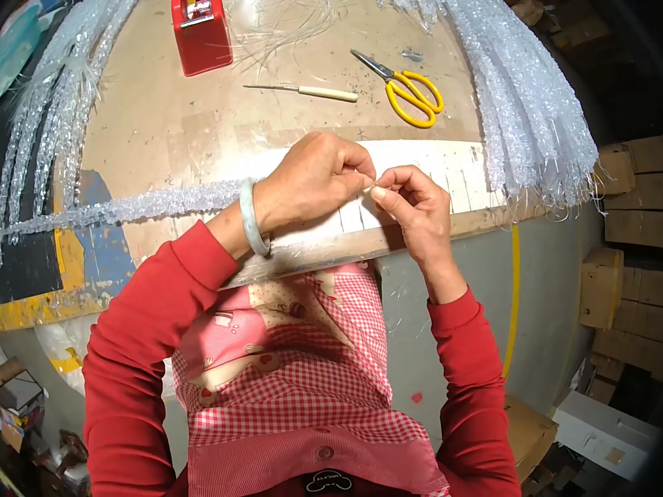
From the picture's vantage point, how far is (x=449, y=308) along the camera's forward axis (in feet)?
0.932

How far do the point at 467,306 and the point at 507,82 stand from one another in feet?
1.361

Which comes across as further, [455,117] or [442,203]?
[455,117]

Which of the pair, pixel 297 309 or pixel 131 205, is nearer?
pixel 131 205

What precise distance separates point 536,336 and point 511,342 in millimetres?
651

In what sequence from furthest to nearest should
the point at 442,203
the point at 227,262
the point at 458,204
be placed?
the point at 458,204 > the point at 442,203 > the point at 227,262

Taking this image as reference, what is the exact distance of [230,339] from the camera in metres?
0.353

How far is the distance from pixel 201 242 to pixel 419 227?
205 mm

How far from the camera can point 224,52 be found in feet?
0.790

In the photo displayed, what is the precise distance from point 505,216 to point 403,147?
0.770 feet

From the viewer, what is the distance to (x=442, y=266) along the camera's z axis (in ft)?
0.873

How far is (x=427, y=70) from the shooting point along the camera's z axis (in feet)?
1.118

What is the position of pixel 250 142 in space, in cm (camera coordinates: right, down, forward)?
(-9.6, -13.0, 28.0)

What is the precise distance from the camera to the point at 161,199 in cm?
22.6

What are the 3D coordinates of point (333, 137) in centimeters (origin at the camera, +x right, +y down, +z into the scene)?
(0.3, -9.5, 20.5)

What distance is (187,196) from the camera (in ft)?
0.769

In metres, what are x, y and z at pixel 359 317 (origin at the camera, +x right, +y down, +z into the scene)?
(0.056, 0.135, 0.488)

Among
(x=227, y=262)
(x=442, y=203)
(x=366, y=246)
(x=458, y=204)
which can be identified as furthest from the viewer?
(x=458, y=204)

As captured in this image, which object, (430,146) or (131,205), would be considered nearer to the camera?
(131,205)

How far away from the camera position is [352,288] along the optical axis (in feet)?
1.772

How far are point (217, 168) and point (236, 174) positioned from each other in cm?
2.6

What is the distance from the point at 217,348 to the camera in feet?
1.157

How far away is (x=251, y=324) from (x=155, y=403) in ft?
0.674
